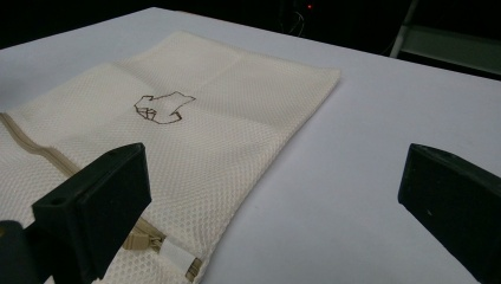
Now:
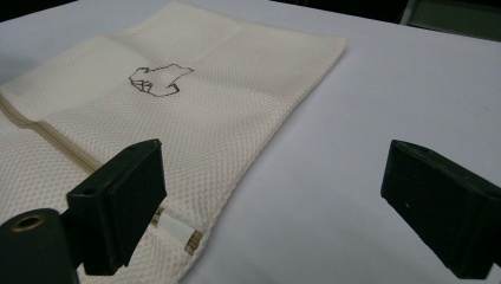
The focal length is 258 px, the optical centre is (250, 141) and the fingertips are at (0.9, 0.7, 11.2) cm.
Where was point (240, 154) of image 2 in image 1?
[239, 183]
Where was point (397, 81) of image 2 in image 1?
[388, 113]
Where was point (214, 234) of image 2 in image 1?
[213, 261]
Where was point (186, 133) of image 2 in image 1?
[187, 161]
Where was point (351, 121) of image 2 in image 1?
[344, 151]
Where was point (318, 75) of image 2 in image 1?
[313, 106]
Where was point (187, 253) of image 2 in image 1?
[187, 280]
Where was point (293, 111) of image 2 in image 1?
[289, 142]
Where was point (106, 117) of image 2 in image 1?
[113, 145]
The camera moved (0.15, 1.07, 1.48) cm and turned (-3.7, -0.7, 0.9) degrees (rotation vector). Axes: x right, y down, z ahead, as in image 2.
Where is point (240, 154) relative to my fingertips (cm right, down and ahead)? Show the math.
In image 1: (239, 183)
Lens distortion: small
With the camera's turn undone = (239, 183) rotated by (3.7, 0.7, -0.9) degrees = (243, 166)
Disparity in y = 166 - 154 = 12 px
Pixels from centre = 166 - 141 = 25 px
Depth = (focal length * move down - pixels from centre * move ahead) / disparity = (258 * 1.07 - 25 * 1.48) / 12 = (276.06 - 37) / 12 = 239.06 / 12 = 19.9 cm
Right of the camera = (x - centre x) * depth / focal length = (240 - 250) * 19.9 / 258 = -0.8 cm
Down from the camera = (y - centre y) * depth / focal length = (154 - 141) * 19.9 / 258 = 1.0 cm
From the fingertips = (right, down, depth) - fingertips = (-0.8, 1.0, 19.9) - (0.9, 0.7, 11.2) = (-1.7, 0.3, 8.7) cm
If I closed now, would that point be between the fingertips? no
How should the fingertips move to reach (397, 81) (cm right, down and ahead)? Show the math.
In image 1: (388, 113)
Lens distortion: small
With the camera's turn undone = (388, 113) rotated by (3.7, 0.7, -0.9) degrees = (393, 94)
Disparity in y = 94 - 81 = 13 px
Pixels from centre = 94 - 141 = -47 px
Depth = (focal length * move down - pixels from centre * move ahead) / disparity = (258 * 1.07 - (-47) * 1.48) / 13 = (276.06 - (-69.56)) / 13 = 345.62 / 13 = 26.6 cm
Right of the camera: about 15.4 cm
Down from the camera: about -6.3 cm
From the fingertips = (right, down, depth) - fingertips = (15.4, -6.3, 26.6) - (0.9, 0.7, 11.2) = (14.5, -7.0, 15.4) cm
If I closed now, would that point be between the fingertips? no
